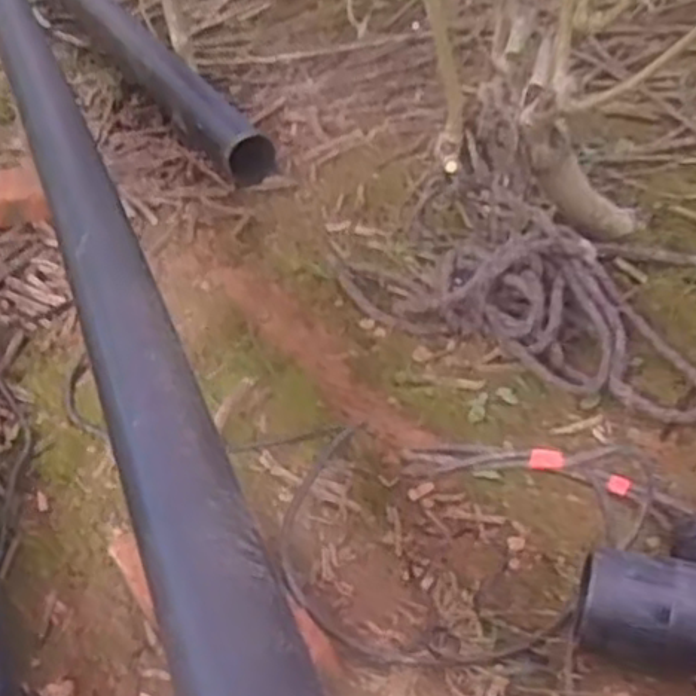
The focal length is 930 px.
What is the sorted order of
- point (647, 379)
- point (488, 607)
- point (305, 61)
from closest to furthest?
point (488, 607)
point (647, 379)
point (305, 61)

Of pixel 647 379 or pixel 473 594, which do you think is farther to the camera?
pixel 647 379

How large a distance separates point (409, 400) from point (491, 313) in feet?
0.495

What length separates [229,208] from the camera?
5.004 feet

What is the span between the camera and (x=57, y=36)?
7.097 ft

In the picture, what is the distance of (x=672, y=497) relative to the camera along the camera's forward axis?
986mm

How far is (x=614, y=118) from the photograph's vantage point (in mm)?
1709

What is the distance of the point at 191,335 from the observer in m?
1.238

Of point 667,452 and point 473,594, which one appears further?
point 667,452

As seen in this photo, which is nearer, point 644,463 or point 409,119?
point 644,463

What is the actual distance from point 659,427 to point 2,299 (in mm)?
943

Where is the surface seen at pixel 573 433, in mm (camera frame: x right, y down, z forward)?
(255, 98, 1060)

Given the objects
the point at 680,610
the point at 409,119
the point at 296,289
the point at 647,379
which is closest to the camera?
the point at 680,610

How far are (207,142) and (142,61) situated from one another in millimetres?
309

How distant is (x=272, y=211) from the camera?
58.72 inches

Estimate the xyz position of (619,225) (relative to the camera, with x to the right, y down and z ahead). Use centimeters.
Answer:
(38.9, -17.4, 138.0)

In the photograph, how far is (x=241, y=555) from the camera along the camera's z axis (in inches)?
23.98

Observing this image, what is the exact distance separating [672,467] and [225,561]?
2.014 feet

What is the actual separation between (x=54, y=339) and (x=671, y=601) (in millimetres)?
885

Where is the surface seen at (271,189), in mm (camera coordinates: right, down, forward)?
(-128, -261, 1563)

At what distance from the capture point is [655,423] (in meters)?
1.065

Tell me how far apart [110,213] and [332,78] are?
951 millimetres

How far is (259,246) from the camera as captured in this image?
138.4 centimetres
